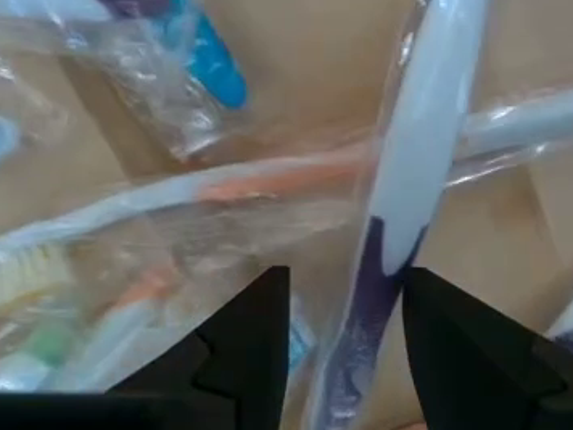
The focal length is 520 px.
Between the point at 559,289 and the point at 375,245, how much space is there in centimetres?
5.6

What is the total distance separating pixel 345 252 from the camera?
127 millimetres

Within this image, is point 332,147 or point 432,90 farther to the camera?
point 332,147

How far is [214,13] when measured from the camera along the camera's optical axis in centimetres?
11.0

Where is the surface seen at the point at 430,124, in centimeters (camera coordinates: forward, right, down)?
(9.8, 2.7, -1.7)

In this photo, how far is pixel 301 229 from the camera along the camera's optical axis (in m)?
0.126

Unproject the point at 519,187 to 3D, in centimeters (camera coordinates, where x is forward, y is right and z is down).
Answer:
(12.0, 5.4, -0.6)

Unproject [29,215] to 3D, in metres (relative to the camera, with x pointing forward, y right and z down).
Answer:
(0.127, -0.062, 0.000)

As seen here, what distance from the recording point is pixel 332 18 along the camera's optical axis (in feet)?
0.358

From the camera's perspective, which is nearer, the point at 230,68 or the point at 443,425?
the point at 443,425

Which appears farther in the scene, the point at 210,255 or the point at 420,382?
the point at 210,255

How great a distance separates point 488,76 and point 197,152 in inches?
2.61

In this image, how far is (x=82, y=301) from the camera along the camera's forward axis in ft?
0.435

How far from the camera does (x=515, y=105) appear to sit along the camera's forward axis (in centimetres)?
11.3

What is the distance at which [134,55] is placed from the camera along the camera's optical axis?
11.0cm

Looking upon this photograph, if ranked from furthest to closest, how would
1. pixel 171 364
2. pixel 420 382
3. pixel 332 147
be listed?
pixel 332 147
pixel 420 382
pixel 171 364

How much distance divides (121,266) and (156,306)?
0.53 inches

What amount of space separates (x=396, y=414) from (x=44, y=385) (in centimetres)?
9.4

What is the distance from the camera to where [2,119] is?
118 mm

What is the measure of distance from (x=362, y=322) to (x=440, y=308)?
0.030 meters

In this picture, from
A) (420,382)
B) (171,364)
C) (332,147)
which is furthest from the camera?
(332,147)

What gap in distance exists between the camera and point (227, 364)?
6.6 centimetres
